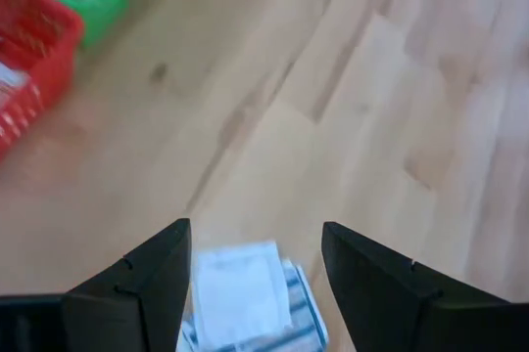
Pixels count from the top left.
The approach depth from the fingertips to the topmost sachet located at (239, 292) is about 10 centimeters.
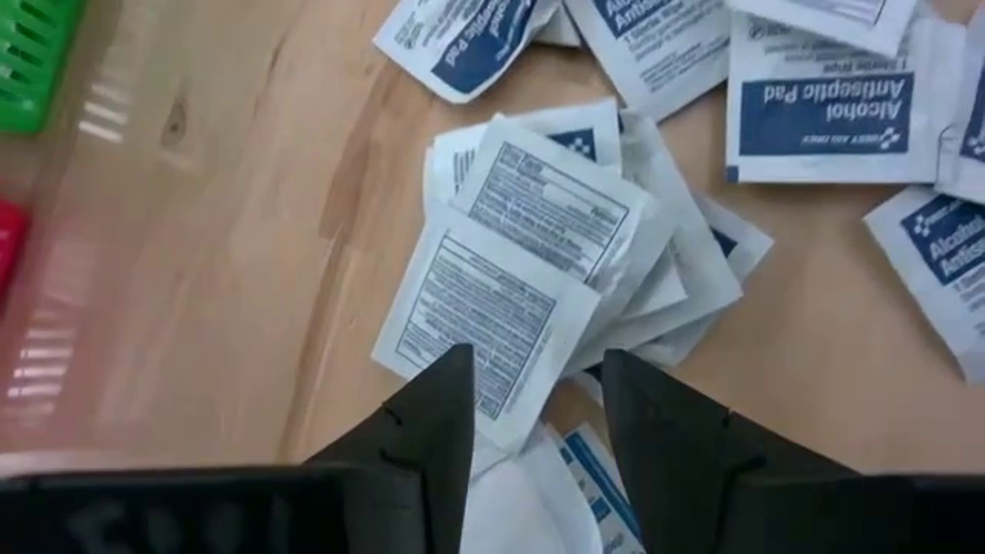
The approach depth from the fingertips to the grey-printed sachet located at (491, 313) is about 2 centimeters.
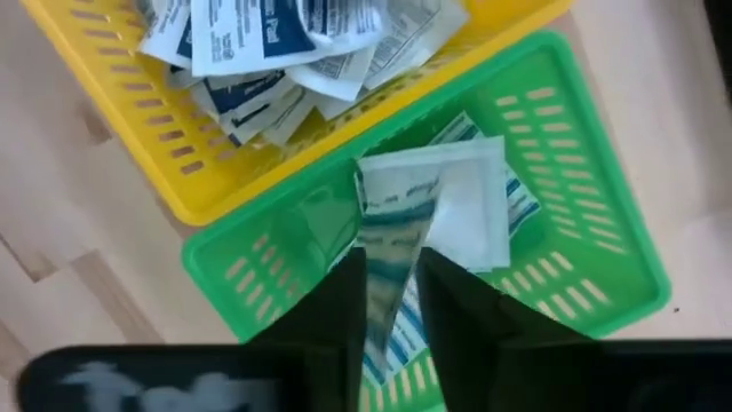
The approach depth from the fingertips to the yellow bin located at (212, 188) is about 4 centimeters.
